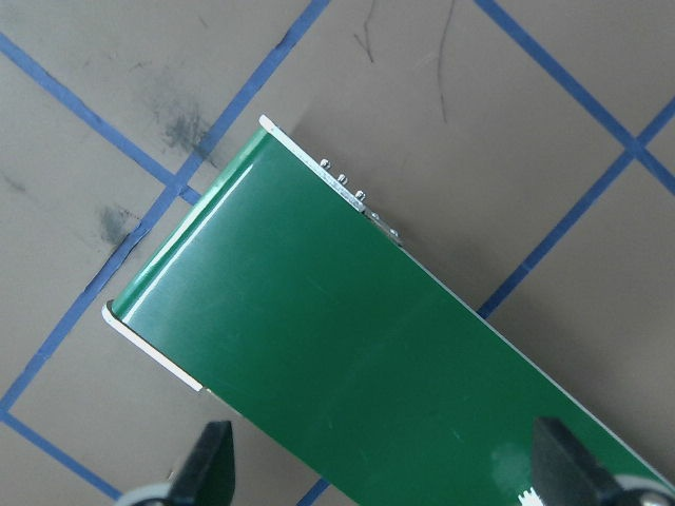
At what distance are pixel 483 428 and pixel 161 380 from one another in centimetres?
24.6

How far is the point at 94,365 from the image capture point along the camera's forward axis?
384 mm

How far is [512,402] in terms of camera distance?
12.61 inches

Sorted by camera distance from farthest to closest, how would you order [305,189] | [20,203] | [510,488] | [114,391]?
[114,391] > [20,203] > [510,488] > [305,189]

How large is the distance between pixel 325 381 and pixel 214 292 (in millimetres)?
91

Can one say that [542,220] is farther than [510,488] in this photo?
Yes

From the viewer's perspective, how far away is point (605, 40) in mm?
346

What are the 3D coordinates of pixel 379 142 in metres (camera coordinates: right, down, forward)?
(0.026, -0.079, 0.357)

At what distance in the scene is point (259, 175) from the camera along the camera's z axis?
291mm

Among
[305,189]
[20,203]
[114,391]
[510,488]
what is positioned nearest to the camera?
[305,189]

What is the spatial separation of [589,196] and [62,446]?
0.461 metres

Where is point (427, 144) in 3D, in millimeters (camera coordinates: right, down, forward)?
(62, -77, 358)

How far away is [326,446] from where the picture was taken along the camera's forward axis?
12.70 inches

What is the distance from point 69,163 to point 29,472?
0.258 meters

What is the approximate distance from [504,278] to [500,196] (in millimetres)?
64

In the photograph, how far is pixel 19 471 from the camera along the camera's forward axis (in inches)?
15.72

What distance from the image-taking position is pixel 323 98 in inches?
13.83

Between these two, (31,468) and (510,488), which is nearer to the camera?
(510,488)

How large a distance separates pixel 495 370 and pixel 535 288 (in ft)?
0.306

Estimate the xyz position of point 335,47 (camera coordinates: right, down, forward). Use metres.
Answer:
(-0.005, -0.143, 0.345)

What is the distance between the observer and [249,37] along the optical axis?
343 mm

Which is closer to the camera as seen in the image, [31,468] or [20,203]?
[20,203]

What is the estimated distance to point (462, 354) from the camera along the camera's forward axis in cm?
31.4
